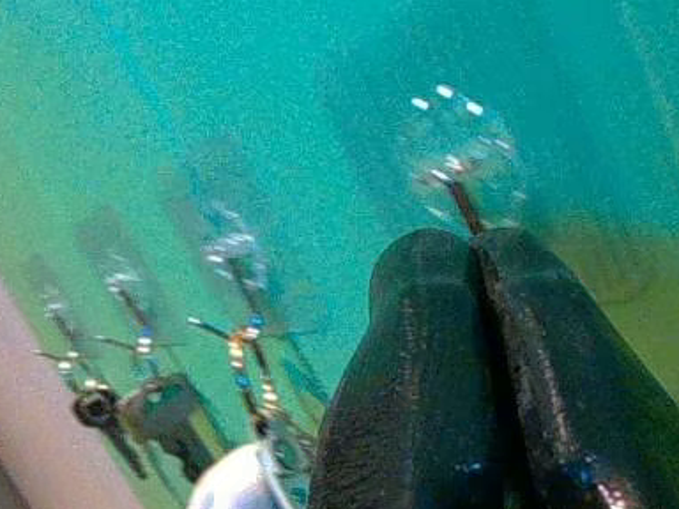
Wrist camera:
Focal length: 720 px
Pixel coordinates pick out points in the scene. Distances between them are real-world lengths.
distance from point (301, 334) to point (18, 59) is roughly 13.9 cm
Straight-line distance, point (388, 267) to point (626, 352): 3.2 cm.
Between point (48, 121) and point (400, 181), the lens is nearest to point (400, 181).
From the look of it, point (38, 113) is 25.3 cm from the camera.
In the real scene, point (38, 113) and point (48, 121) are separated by 0.9 cm, point to point.
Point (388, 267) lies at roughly 9.4 cm from the camera.
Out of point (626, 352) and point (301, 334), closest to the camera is point (626, 352).
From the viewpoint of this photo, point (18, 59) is 24.2 cm away.
